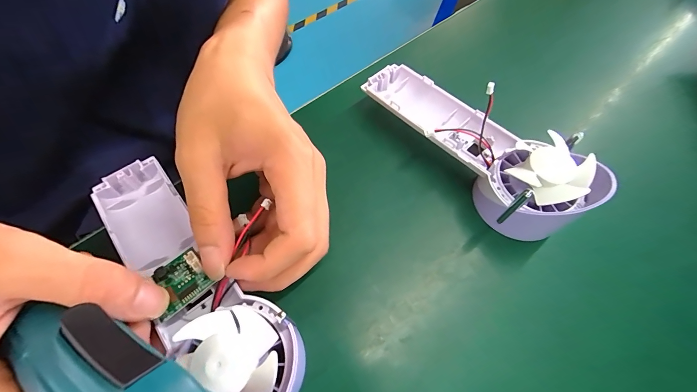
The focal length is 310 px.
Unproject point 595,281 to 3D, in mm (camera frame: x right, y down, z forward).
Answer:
(474, 164, 592)

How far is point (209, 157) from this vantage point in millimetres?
157

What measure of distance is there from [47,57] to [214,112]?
11.6 centimetres

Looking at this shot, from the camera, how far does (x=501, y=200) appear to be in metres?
0.196

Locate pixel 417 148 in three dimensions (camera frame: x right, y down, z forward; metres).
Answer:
(0.056, -0.039, 0.252)

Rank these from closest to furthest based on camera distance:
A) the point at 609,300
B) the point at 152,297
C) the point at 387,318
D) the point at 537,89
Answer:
the point at 152,297 → the point at 387,318 → the point at 609,300 → the point at 537,89

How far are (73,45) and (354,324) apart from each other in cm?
23.7

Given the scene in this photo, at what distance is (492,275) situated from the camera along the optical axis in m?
0.789

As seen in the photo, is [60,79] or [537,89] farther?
[537,89]

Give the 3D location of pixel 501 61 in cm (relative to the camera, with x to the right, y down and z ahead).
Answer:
(43.4, -38.0, 87.4)

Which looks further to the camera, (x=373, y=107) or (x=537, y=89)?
(x=537, y=89)

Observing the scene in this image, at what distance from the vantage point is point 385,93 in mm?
251

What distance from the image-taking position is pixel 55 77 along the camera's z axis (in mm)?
193

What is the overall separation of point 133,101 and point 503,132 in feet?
1.017

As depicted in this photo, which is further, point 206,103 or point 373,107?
point 373,107

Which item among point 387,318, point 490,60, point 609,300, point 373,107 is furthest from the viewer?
point 490,60

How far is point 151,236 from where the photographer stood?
19.1 cm

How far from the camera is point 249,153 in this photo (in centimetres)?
15.8

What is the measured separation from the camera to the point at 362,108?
0.883 ft

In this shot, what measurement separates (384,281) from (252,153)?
0.369 feet

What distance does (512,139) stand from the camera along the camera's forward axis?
21.7cm

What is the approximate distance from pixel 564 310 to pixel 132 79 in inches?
32.60

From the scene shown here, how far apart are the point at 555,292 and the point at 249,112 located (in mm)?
753
